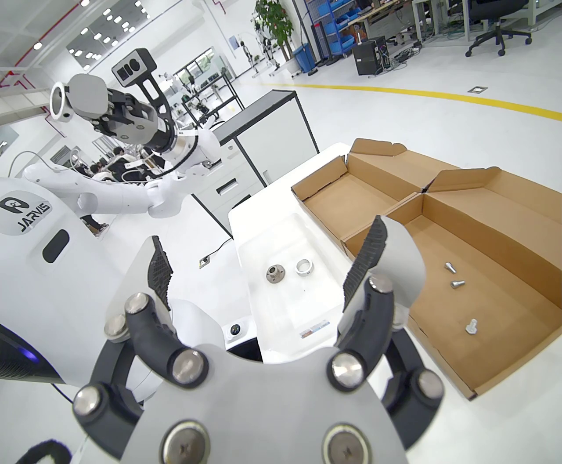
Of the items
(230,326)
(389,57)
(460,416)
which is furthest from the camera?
(389,57)

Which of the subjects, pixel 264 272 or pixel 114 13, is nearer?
pixel 264 272

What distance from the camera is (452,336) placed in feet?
1.07

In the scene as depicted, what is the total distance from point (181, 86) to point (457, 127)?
493.7cm

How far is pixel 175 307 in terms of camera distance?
0.51 m

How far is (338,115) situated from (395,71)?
3.955ft

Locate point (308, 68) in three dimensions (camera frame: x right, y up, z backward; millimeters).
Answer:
(843, 3440, -4429)

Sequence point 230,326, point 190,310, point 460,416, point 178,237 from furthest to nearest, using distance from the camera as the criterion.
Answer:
point 178,237 → point 230,326 → point 190,310 → point 460,416

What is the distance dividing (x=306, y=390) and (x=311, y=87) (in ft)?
16.78

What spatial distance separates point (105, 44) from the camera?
4115mm

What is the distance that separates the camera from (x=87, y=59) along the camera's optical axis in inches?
164.96

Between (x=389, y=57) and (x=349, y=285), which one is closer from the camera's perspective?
(x=349, y=285)

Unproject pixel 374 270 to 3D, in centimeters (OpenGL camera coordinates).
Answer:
(4.1, -1.7, -8.1)

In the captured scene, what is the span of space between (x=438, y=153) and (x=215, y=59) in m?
4.83

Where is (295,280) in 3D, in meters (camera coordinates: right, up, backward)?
(0.065, -0.144, -0.553)

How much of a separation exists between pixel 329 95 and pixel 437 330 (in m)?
4.08

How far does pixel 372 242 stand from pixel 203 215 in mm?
2936

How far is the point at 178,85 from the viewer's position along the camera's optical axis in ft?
14.25

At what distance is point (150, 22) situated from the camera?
4.00 metres

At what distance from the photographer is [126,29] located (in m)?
4.05

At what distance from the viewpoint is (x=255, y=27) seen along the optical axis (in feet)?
12.68

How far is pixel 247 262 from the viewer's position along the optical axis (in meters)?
0.70
